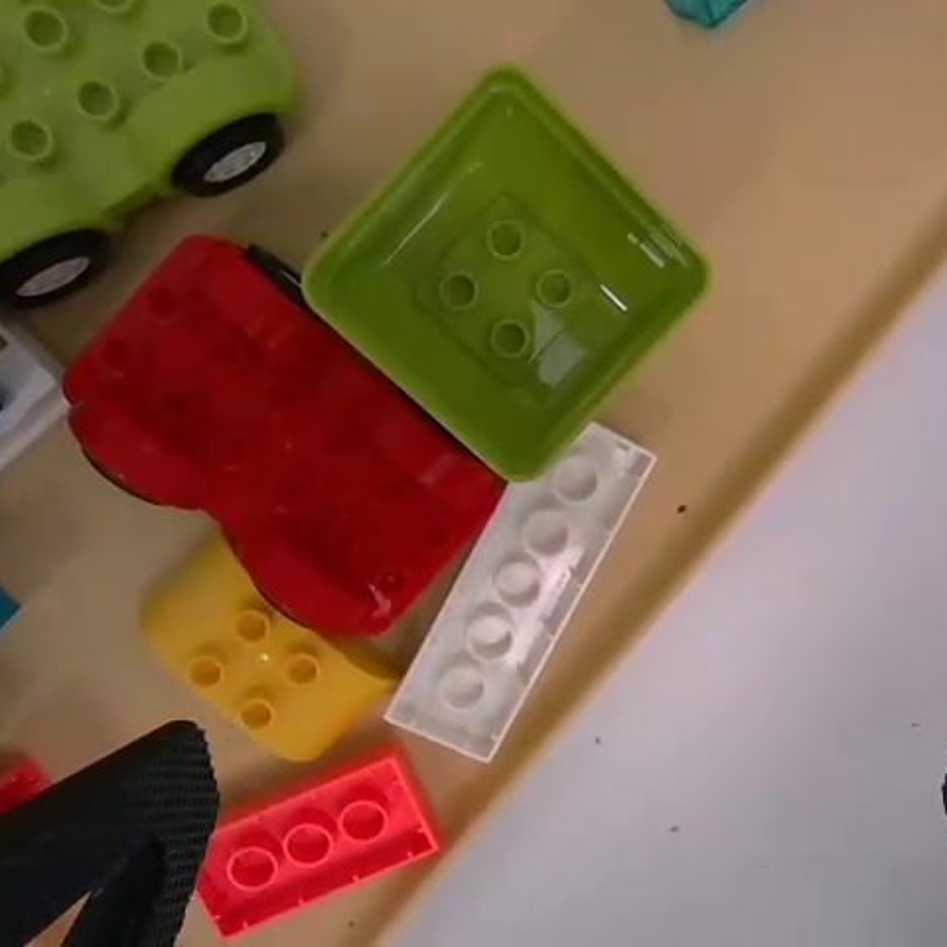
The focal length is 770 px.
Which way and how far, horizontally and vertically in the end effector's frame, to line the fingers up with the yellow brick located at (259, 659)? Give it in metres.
0.081 meters left / 0.051 meters down
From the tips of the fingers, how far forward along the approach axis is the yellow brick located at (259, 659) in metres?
0.082 meters
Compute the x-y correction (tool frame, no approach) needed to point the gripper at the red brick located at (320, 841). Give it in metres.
0.073 meters left / 0.111 meters down
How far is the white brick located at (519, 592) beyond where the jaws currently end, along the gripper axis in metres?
0.102 meters
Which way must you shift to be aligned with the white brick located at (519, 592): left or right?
left
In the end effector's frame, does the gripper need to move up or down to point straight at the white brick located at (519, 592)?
down
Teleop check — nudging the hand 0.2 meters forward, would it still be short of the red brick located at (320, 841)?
nope
